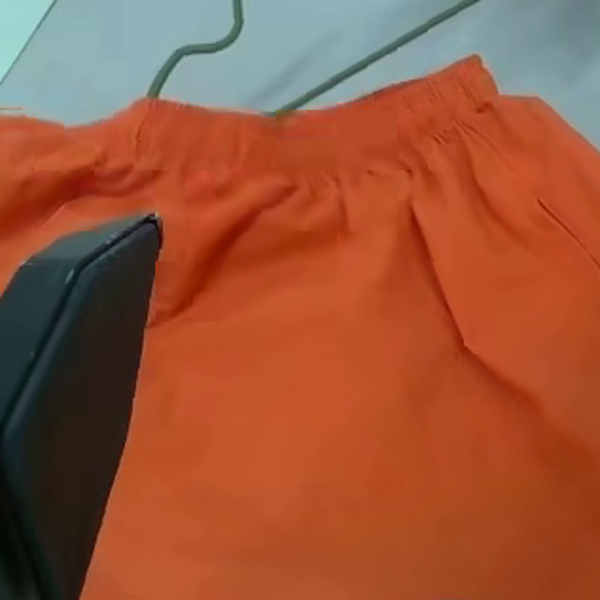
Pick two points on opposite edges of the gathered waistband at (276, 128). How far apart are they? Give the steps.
True span ≈ 17.4 cm
Endpoints: (130, 147), (489, 101)
Span in the image = √((489 - 130)² + (147 - 101)²) = 362 px
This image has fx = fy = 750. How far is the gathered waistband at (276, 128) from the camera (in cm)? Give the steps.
Depth = focal length · true span / span in the image = 750 · 17.4 / 362 = 36.0 cm
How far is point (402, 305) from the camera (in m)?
0.29
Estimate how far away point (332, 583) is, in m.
0.23
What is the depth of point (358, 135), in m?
0.35
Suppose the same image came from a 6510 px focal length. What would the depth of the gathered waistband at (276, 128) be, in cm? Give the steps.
Depth = focal length · true span / span in the image = 6510 · 17.4 / 362 = 312.9 cm
